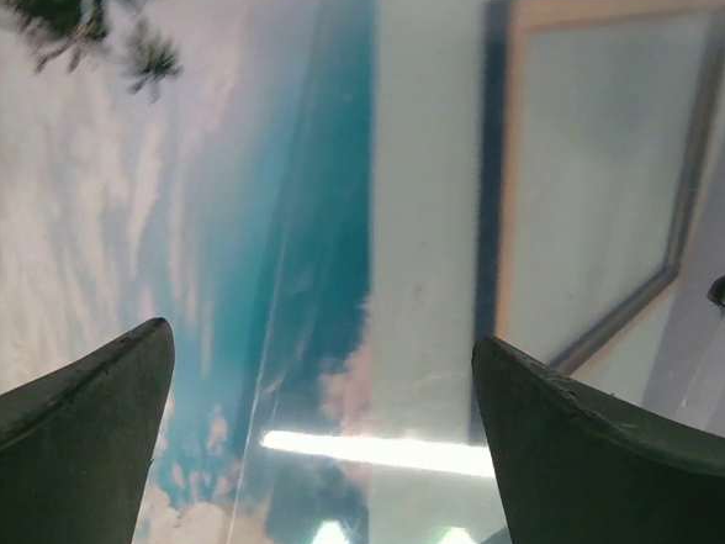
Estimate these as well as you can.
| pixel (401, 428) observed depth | 36.3 centimetres |
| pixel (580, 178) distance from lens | 46.2 centimetres |
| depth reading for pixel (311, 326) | 27.3 centimetres |
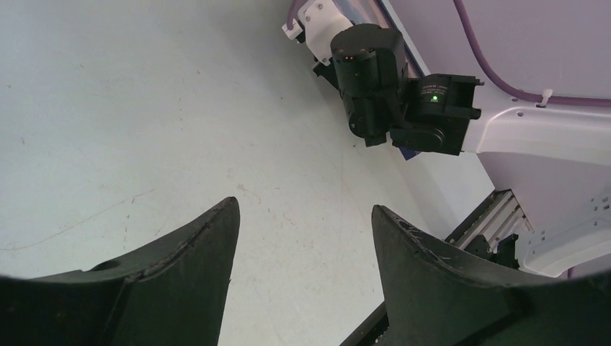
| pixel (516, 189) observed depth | 79.9 centimetres |
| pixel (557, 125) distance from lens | 29.1 centimetres |
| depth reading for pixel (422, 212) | 61.8 centimetres |
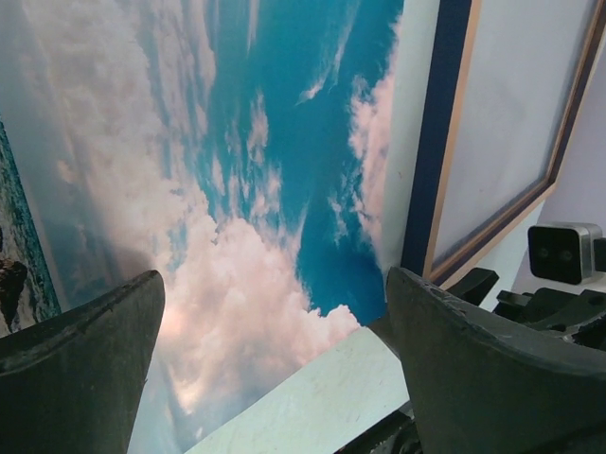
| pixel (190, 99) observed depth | 13.8 centimetres |
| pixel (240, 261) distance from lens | 18.2 centimetres |
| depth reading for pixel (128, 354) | 11.8 centimetres |
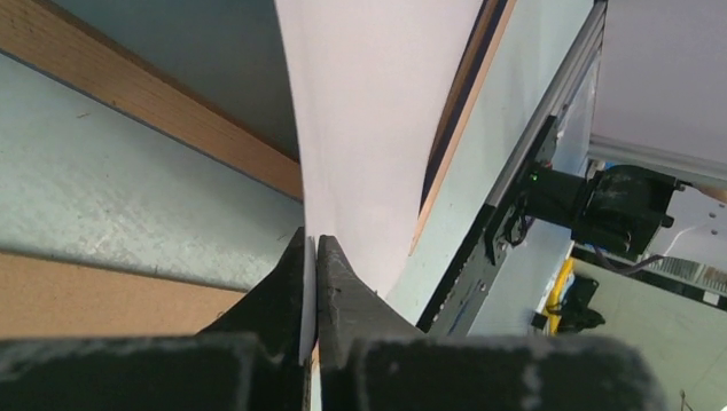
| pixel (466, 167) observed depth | 46.0 centimetres |
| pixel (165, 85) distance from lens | 15.5 centimetres |
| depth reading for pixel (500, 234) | 58.3 centimetres |
